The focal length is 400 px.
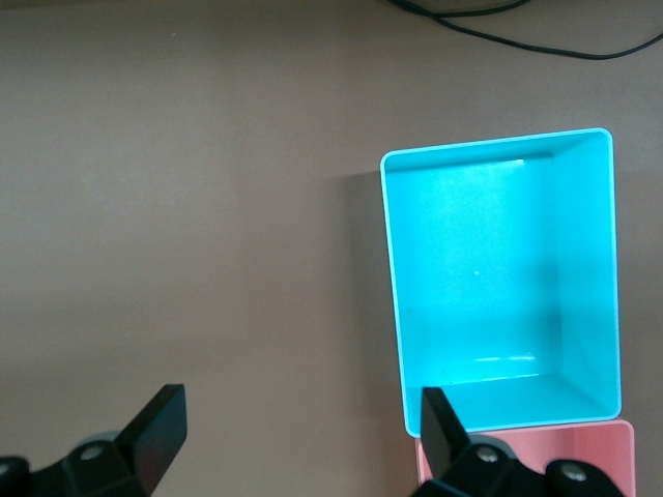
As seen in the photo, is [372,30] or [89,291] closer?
[372,30]

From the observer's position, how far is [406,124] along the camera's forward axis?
51.3cm

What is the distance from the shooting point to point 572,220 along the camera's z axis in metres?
0.48

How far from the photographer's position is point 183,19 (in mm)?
506

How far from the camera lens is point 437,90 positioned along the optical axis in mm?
508

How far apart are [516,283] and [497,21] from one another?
1.099 ft

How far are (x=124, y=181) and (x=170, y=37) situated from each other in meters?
0.20

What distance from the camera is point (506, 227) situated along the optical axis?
0.52 m

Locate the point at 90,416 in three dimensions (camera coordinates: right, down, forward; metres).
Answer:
(-0.343, 0.235, 0.560)

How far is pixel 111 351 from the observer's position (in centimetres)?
55.0

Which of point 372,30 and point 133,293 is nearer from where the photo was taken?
point 372,30

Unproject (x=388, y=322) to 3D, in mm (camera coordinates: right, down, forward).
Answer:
(74, 97, 539)

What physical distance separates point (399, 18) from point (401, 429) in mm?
543

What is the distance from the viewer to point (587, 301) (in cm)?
47.1

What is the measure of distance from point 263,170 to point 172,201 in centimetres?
12.8

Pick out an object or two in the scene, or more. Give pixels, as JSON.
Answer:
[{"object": "blue bin", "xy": [393, 269]}]

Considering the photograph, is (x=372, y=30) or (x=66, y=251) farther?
(x=66, y=251)

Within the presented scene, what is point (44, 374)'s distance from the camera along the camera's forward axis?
55.5cm
